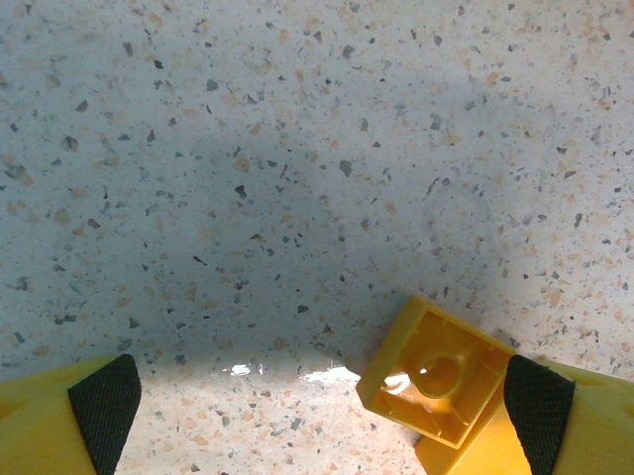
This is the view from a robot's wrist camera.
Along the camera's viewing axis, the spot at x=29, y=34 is 86 millimeters out.
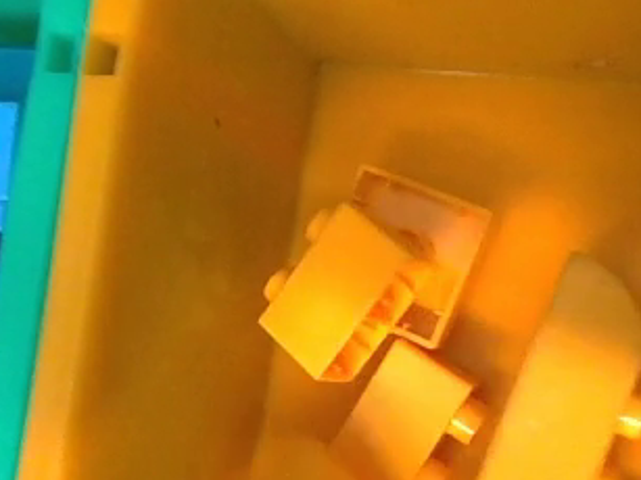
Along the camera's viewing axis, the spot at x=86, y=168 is 134 millimeters out.
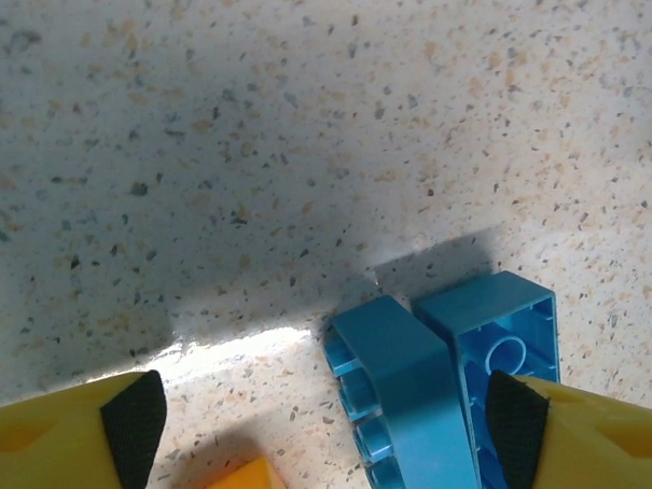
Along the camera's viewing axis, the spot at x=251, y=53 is 97 millimeters out.
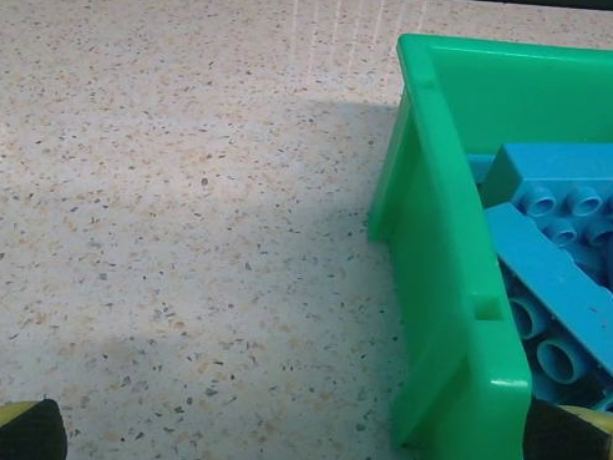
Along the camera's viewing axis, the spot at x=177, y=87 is 295 millimeters out.
